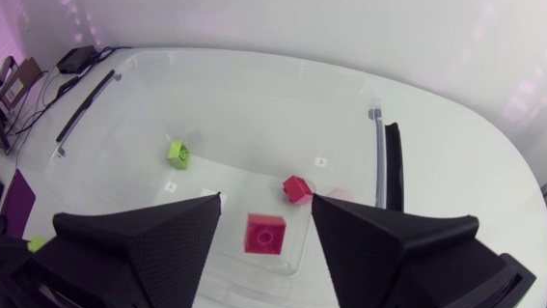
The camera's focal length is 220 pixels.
Question: From the camera, how far is pixel (219, 64)? No need to be exact.
Answer: 20 cm

Question: What's the depth to pixel (182, 122)? No need to be exact.
Answer: 28 cm

Question: how far away is pixel (136, 177) from the camera in this shot
No need to be exact.
Answer: 26 cm

Question: From the camera's viewpoint, is pixel (426, 208) closer in than pixel (133, 87)? True or false?
Answer: false

Question: How far do you reckon pixel (426, 208) is from pixel (129, 185)? No need to be exact.
Answer: 44 cm

Question: Find the real distance, not the image one, between pixel (219, 64) and pixel (136, 177). No need to be exact.
Answer: 19 cm

Question: Could you work out the distance between pixel (133, 87) and pixel (182, 122)? No need to be exact.
Answer: 8 cm

